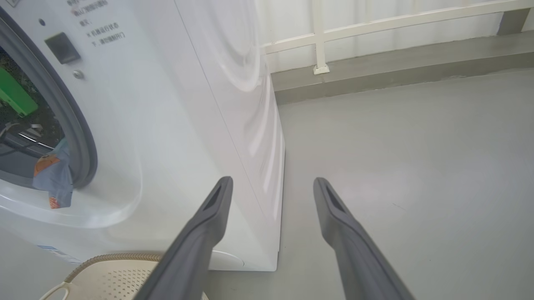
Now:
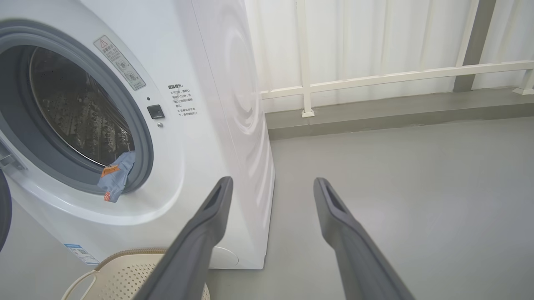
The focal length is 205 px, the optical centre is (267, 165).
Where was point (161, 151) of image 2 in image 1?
[100, 124]
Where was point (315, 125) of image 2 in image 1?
[331, 82]
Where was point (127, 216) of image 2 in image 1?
[92, 215]
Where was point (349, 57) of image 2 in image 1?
out of view
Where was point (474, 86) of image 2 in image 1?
[525, 27]
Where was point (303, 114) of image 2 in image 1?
[315, 70]
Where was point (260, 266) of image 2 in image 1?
[272, 268]
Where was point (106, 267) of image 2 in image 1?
[80, 276]
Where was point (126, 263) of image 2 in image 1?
[105, 269]
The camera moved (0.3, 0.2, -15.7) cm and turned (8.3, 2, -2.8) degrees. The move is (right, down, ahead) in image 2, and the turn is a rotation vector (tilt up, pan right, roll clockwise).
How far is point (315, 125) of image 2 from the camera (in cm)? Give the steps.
Match in image 1: (331, 82)
Lens distortion: small
With the camera's turn undone = (331, 82) rotated by (-8.3, -2, 2.8) degrees = (324, 118)
Parallax in x = 324 - 315 = 9 px, too small to triangulate
Estimated depth ≈ 116.0 cm
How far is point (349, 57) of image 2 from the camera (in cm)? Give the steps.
Match in image 1: out of view, so can't triangulate
Estimated depth ≈ 111.6 cm
